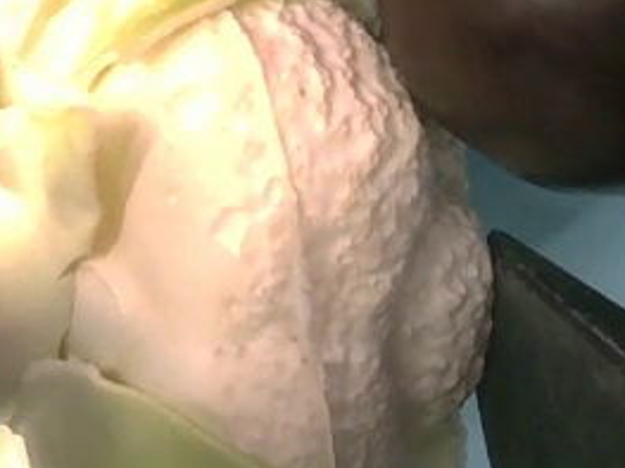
**Question:** How far is pixel (564, 157) from where the picture was taken? Give it in mm.
**Answer:** 111

**Question:** Find the depth of pixel (127, 288). Give it in mm.
**Answer:** 117

**Question:** At what distance from the camera does pixel (576, 13) appear? Give it in mm.
**Answer:** 98

**Question:** How far back from the lens is pixel (528, 39)? Give it in mm.
**Answer:** 101

